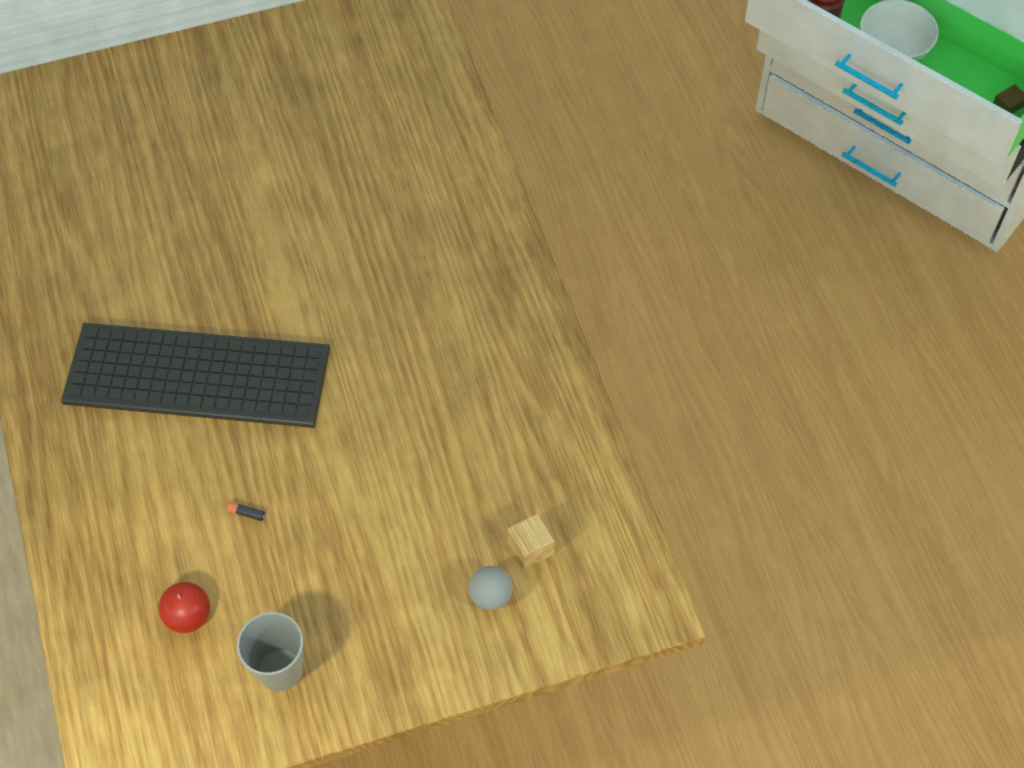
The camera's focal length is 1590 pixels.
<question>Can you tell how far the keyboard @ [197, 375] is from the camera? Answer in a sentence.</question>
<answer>Relative to the camera, the keyboard @ [197, 375] sits at a depth of 2.23 metres.</answer>
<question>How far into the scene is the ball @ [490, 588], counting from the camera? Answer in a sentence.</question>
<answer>From the viewpoint of this photo, the ball @ [490, 588] is 2.03 metres away.</answer>
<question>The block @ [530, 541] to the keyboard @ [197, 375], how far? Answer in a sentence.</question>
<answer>The straight-line distance between the block @ [530, 541] and the keyboard @ [197, 375] is 0.54 metres.</answer>
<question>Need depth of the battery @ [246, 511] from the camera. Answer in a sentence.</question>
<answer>The battery @ [246, 511] sits 2.13 metres from the camera.</answer>
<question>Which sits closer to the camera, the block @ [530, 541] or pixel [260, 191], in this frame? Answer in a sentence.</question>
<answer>Between the block @ [530, 541] and pixel [260, 191], the one that comes first in depth is the block @ [530, 541].</answer>
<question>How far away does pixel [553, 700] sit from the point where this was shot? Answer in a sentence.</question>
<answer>The picture puts pixel [553, 700] at a depth of 2.86 metres.</answer>
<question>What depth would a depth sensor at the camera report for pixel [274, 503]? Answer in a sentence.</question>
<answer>By my estimate, pixel [274, 503] is 2.15 metres from the camera.</answer>
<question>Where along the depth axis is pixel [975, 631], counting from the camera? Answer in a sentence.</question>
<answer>The depth of pixel [975, 631] is 2.91 metres.</answer>
